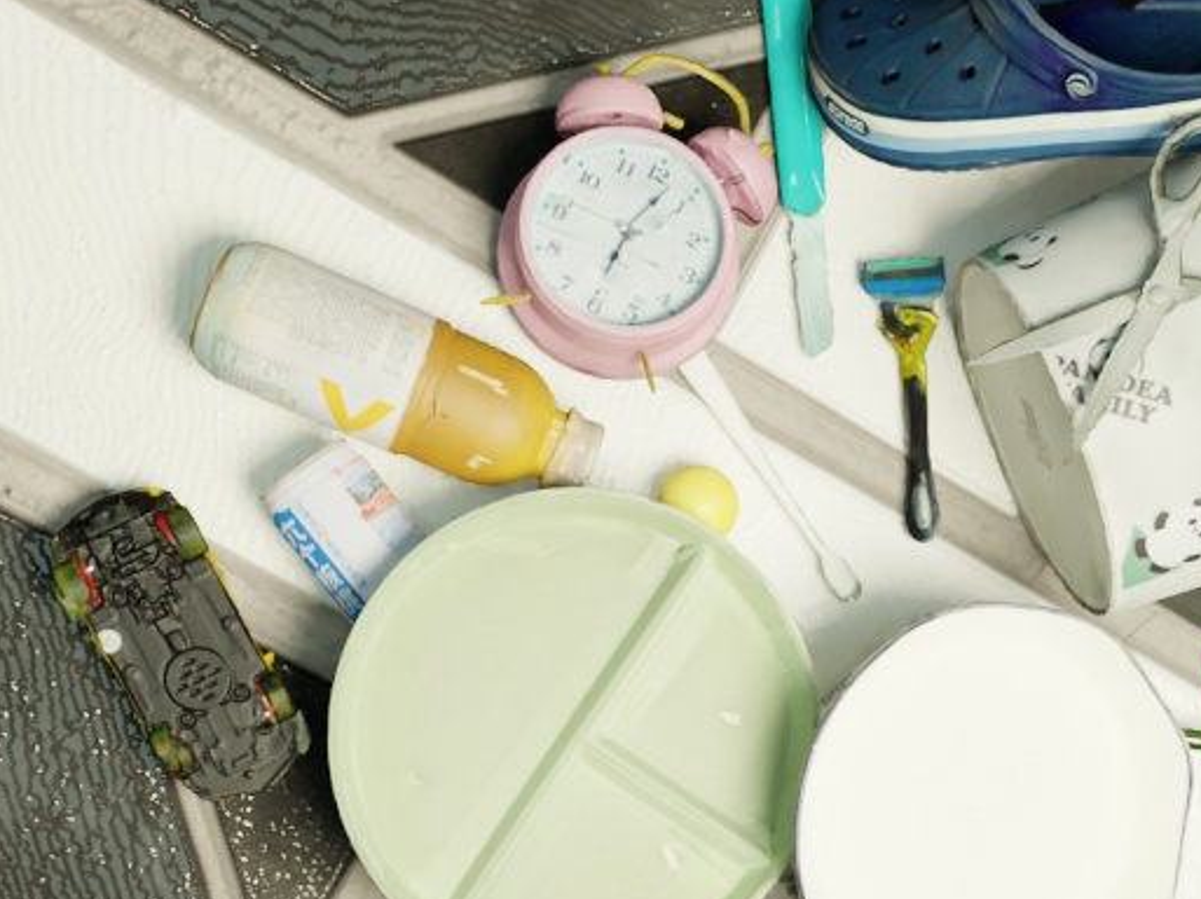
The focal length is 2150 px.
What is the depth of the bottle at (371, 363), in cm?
100.7
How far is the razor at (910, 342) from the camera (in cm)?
109.0
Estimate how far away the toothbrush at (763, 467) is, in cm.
107.6
